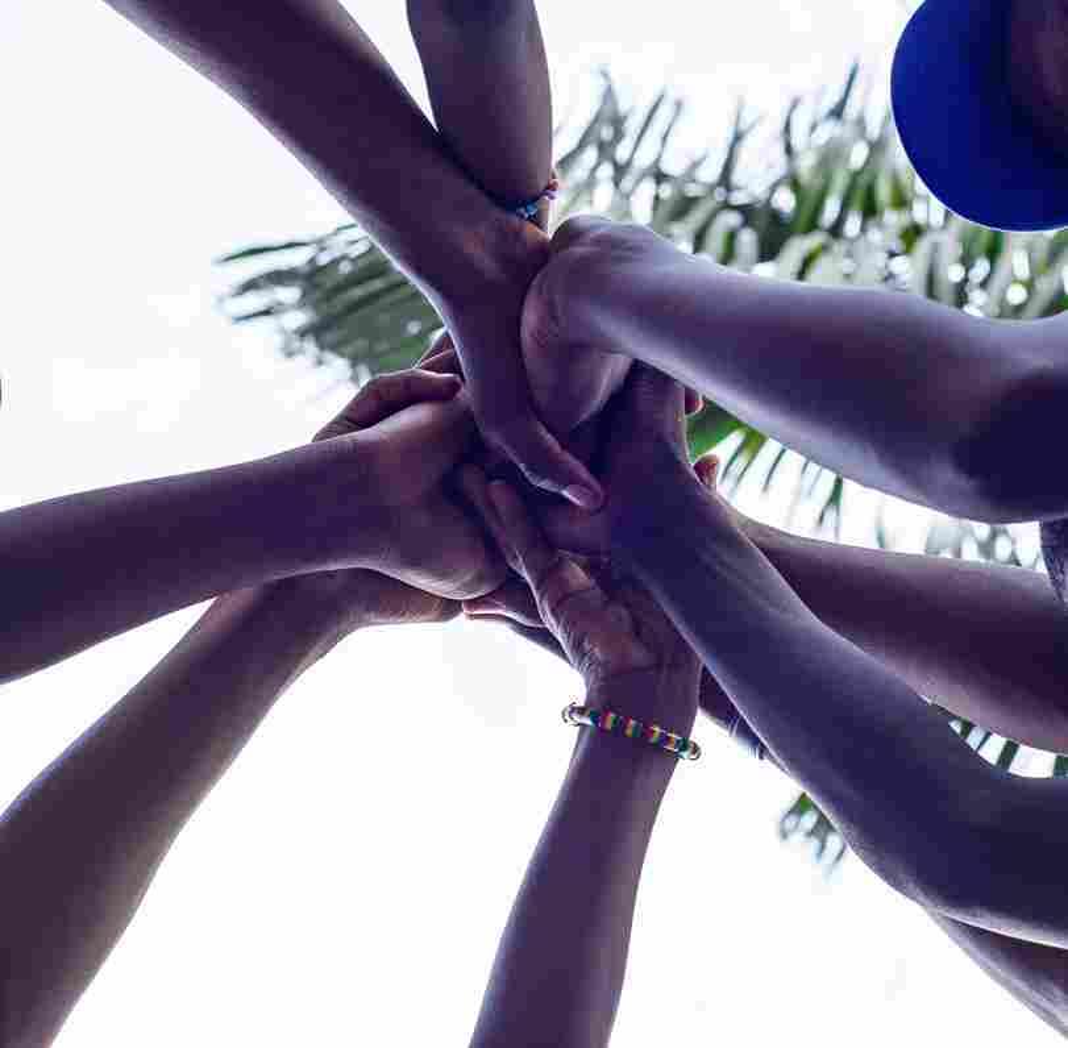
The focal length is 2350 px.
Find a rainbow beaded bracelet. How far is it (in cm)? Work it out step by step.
Pixel: (631, 730)
Edges: (564, 708), (699, 751)
Size in the image = sqrt((699 - 564)**2 + (751 - 708)**2) = 142 px
Real size ~ 6.6 cm
Distance = focal length * real size / size in the image = 2350 * 6.6 / 142 = 109.2 cm
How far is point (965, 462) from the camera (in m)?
0.875
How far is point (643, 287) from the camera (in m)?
1.032
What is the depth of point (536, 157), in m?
1.143
